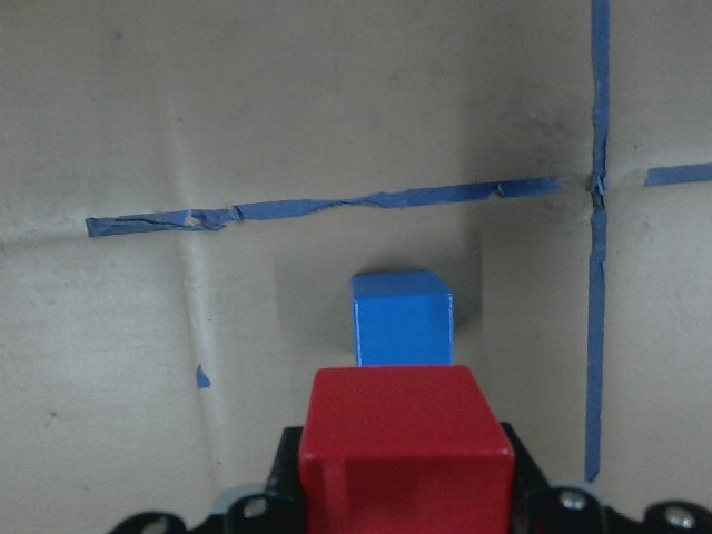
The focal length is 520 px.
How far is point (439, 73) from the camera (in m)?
0.278
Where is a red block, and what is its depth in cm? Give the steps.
Pixel: (406, 453)
Edges: (300, 450), (512, 450)
Size in the image = 512 - 300 = 212 px
Real size ≈ 5.1 cm
Distance = focal length * real size / size in the image = 520 * 5.1 / 212 = 12.5 cm
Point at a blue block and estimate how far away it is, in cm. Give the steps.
Pixel: (404, 308)
Edges: (353, 321), (452, 317)
Size in the image = sqrt((452 - 353)^2 + (321 - 317)^2) = 99 px
Real size ≈ 4.8 cm
Distance = focal length * real size / size in the image = 520 * 4.8 / 99 = 25.2 cm
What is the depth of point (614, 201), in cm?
29.8
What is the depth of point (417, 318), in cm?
25.2
